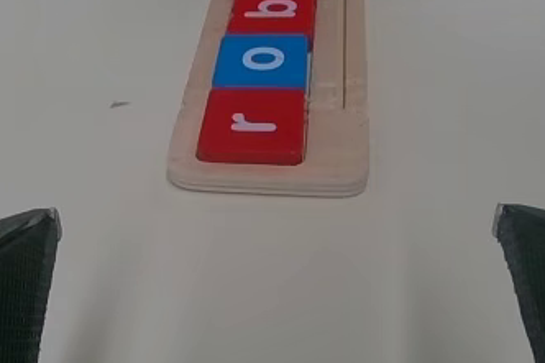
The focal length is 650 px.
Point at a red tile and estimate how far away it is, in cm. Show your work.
Location: (251, 125)
Edge pixels: (202, 127), (304, 127)
Span in the image = 304 - 202 = 102 px
Actual span ~ 3.1 cm
Depth = focal length * actual span / span in the image = 650 * 3.1 / 102 = 19.8 cm
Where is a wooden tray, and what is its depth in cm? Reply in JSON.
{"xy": [335, 165], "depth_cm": 19.0}
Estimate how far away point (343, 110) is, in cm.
20.6
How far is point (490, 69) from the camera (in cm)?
21.6
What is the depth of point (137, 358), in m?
0.151
